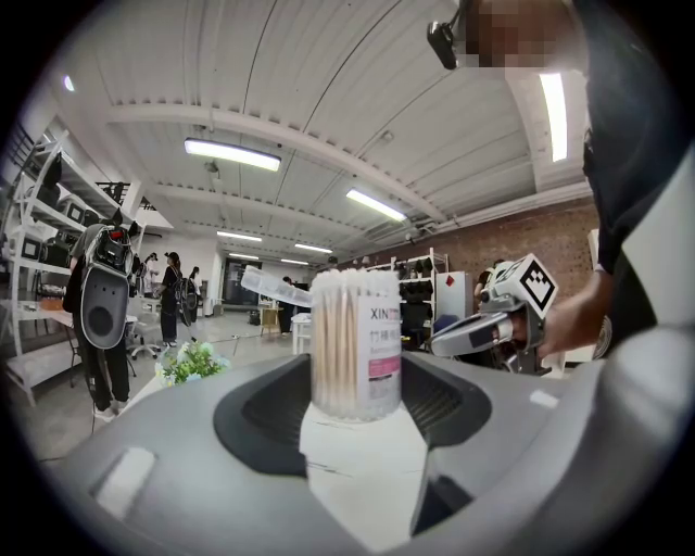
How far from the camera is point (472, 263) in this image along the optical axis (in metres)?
2.689

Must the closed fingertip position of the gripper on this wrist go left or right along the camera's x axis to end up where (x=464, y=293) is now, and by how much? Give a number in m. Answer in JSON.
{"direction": "right", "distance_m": 1.833}

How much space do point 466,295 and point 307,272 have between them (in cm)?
538.7

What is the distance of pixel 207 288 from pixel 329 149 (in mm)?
5616

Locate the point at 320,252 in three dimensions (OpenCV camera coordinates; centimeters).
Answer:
(-100.2, -79.9, 569.3)

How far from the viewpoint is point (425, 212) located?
9.363 ft

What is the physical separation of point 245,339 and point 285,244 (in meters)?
3.379

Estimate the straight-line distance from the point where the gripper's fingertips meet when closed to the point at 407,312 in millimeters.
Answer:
2770

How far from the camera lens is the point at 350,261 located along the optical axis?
5.722m

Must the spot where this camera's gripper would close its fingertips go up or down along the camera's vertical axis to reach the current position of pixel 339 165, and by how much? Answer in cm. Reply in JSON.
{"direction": "up", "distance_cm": 147.6}

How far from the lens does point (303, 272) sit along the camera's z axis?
21.066 feet

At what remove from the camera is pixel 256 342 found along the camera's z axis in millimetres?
2974

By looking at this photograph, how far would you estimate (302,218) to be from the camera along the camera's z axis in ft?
11.772

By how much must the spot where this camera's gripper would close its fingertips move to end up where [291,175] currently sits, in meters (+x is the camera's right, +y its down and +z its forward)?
(-0.935, -1.661, 2.195)

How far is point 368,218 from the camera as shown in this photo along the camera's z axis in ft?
12.008

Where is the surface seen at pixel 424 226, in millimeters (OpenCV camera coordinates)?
(1606, -1043, 3237)

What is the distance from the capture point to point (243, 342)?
9.288ft

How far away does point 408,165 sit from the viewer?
1983mm

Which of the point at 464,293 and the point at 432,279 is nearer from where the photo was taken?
the point at 464,293

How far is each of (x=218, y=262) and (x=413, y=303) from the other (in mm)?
6357

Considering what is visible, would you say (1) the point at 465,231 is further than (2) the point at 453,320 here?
Yes

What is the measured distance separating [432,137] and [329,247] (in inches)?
173.45

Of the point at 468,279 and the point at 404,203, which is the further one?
the point at 404,203

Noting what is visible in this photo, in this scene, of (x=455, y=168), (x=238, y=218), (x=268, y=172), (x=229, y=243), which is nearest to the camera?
(x=455, y=168)

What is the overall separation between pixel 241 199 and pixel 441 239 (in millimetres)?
4356

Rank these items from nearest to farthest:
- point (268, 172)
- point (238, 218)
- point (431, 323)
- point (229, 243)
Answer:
point (268, 172) → point (431, 323) → point (238, 218) → point (229, 243)

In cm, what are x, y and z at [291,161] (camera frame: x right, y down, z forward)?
(-82.9, -164.1, 199.4)
